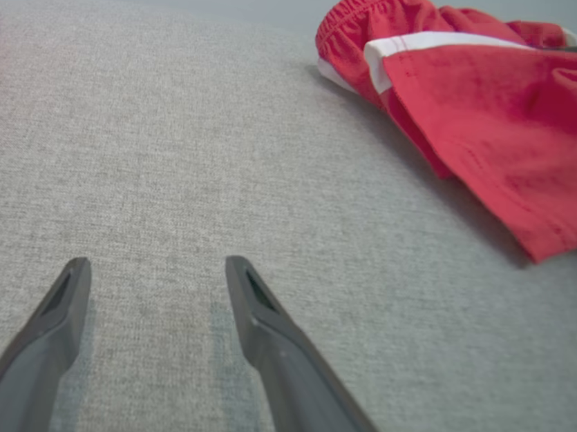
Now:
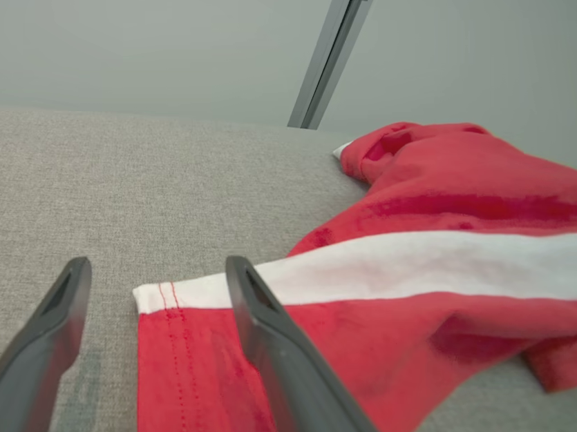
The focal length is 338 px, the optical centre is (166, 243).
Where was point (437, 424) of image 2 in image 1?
[457, 223]
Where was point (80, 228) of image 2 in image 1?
[165, 74]
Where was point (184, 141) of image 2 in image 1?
[247, 29]
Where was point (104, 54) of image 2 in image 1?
out of view
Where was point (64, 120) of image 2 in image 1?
[135, 5]
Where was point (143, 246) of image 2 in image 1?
[219, 91]
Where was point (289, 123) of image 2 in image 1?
hidden
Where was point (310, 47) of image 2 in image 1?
out of view
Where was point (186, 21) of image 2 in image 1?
out of view
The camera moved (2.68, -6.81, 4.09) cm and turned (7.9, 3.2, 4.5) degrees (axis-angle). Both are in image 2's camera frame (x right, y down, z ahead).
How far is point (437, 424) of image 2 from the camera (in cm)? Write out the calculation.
Same point in image 1: (457, 223)
Lens distortion: too large to triangulate
Depth: about 12.5 cm
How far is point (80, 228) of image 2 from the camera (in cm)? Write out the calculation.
Same point in image 1: (165, 74)
Lens distortion: small
Without the rotation = (165, 74) rotated by (-7.9, -3.2, -4.5) degrees = (136, 130)
Shift in y = 130 - 228 = -98 px
Pixels from centre = 130 - 243 = -113 px
Depth = (focal length * move down - pixels from centre * move ahead) / shift = (338 * (-6.81) - (-113) * 4.09) / (-98) = (-2301.78 - (-462.17)) / (-98) = -1839.61 / (-98) = 18.8 cm
